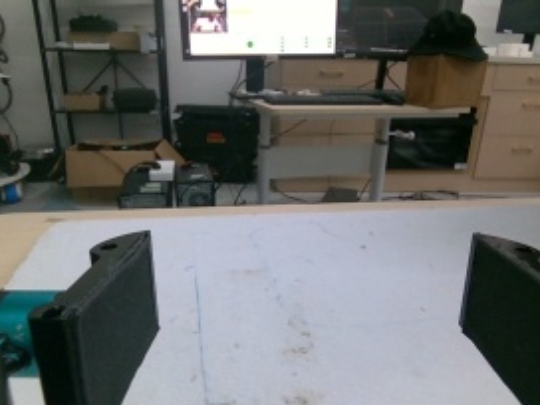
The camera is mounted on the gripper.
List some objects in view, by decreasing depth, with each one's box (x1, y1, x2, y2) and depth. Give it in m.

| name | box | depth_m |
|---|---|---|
| metal shelving unit | [32, 0, 171, 153] | 2.877 |
| black storage crate | [387, 113, 476, 171] | 2.803 |
| cardboard box | [64, 93, 105, 111] | 2.800 |
| cardboard box | [68, 32, 141, 52] | 2.738 |
| black storage crate | [173, 105, 260, 183] | 2.666 |
| wooden drawer cabinet | [280, 60, 377, 89] | 2.528 |
| cardboard box | [66, 139, 187, 201] | 2.410 |
| grey desk | [252, 99, 469, 204] | 2.081 |
| black keyboard | [320, 89, 405, 105] | 1.696 |
| black keyboard | [264, 93, 383, 105] | 1.586 |
| cardboard box | [405, 56, 486, 109] | 1.537 |
| black hat | [409, 10, 488, 62] | 1.503 |

